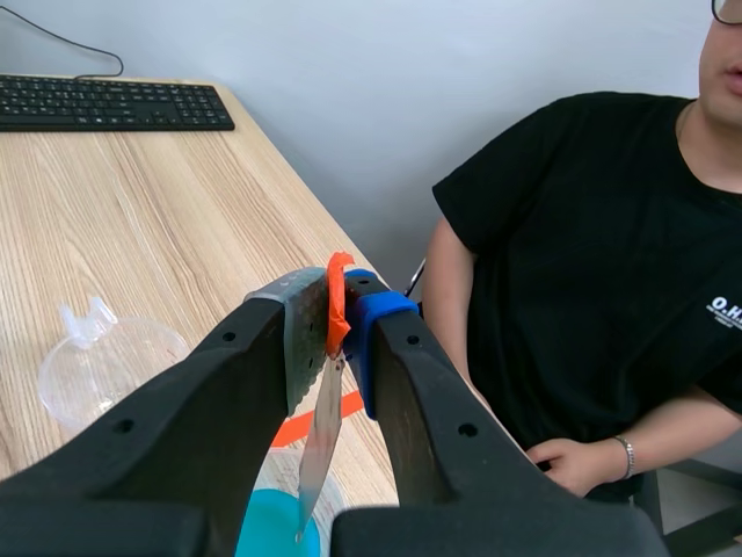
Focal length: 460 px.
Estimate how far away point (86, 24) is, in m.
0.778
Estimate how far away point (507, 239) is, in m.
0.701
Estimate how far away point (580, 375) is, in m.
0.641
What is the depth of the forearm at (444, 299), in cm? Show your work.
Physical size: about 7.3 cm
Endpoints: (423, 299), (468, 300)
Size in the image = sqrt((468 - 423)^2 + (300 - 299)^2) = 45 px
Depth = focal length * physical size / size in the image = 460 * 7.3 / 45 = 74.6 cm
